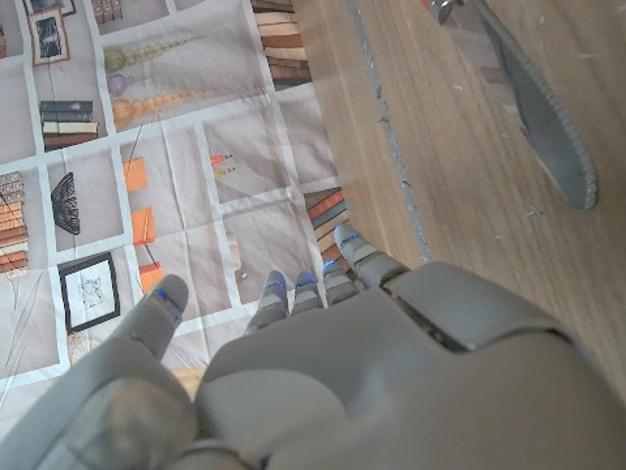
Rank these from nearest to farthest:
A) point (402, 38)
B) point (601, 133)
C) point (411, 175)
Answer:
point (601, 133), point (402, 38), point (411, 175)

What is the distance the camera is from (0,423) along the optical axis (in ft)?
1.414

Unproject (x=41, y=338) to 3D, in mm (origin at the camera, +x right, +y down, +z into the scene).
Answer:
(-463, 162, 458)

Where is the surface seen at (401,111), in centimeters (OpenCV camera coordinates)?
(7.4, -9.6, 25.8)

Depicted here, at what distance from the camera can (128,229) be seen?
501 mm

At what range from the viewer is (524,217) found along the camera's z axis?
0.519ft

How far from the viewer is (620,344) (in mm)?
128

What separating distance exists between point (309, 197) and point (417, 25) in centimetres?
34.9

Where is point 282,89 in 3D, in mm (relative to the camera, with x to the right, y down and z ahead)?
(-62, -259, 571)

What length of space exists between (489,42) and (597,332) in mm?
131

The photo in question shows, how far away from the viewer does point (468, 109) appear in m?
0.178

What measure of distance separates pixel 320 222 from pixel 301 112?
0.201m

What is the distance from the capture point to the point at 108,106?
54.4cm

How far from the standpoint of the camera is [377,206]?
37.8 cm

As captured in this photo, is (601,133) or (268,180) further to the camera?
(268,180)

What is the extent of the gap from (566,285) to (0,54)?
0.930m

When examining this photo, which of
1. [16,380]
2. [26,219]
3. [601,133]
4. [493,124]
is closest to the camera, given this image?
[601,133]

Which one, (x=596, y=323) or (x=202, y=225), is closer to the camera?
(x=596, y=323)

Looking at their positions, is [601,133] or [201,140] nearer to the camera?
[601,133]

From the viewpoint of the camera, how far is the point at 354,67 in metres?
0.341

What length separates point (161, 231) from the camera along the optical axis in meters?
0.502

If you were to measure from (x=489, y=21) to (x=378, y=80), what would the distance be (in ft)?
0.474

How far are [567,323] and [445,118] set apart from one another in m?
0.126
